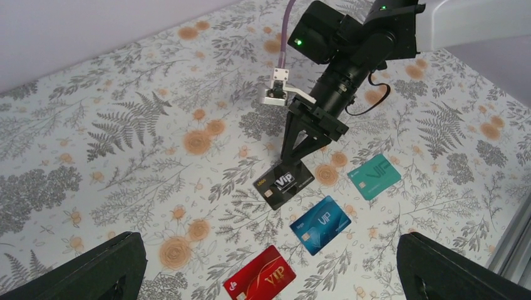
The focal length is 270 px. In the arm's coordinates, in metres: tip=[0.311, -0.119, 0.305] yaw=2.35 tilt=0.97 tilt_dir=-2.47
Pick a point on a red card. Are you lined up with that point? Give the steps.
Red card: pixel (258, 281)
Spot straight below the gripper: (238, 289)
Gap right in the image ≈ 0.026 m
Gap up in the image ≈ 0.009 m
Image right, in the arm's axes = (cos(yaw), sin(yaw)) = (cos(2.35), sin(2.35)) = (-0.703, 0.711)
Image up, in the arm's axes = (-sin(yaw), cos(yaw)) = (-0.711, -0.703)
Move = gap right × image right + gap up × image up = 0.026 × (-0.703, 0.711) + 0.009 × (-0.711, -0.703) = (-0.025, 0.012) m
Target = tip + move = (0.311, -0.119) + (-0.025, 0.012) = (0.286, -0.107) m
Distance to move = √((-0.025)² + 0.012²) = 0.028 m
Lined up (within 0.02 m)? 0.028 ≥ 0.02, so no
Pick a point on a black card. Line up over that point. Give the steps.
Black card: pixel (284, 179)
Spot straight below the gripper: (238, 289)
Gap right in the image ≈ 0.065 m
Gap up in the image ≈ 0.158 m
Image right, in the arm's axes = (cos(yaw), sin(yaw)) = (cos(2.35), sin(2.35)) = (-0.703, 0.711)
Image up, in the arm's axes = (-sin(yaw), cos(yaw)) = (-0.711, -0.703)
Move = gap right × image right + gap up × image up = 0.065 × (-0.703, 0.711) + 0.158 × (-0.711, -0.703) = (-0.158, -0.065) m
Target = tip + move = (0.311, -0.119) + (-0.158, -0.065) = (0.153, -0.184) m
Distance to move = √((-0.158)² + (-0.065)²) = 0.171 m
Already lined up (within 0.02 m)? 0.171 ≥ 0.02, so no
